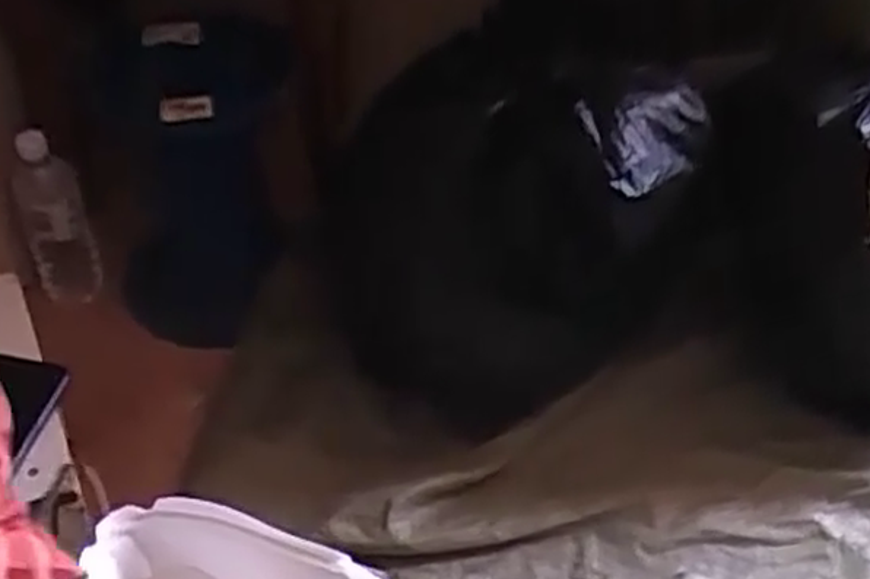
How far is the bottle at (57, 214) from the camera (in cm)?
110.5
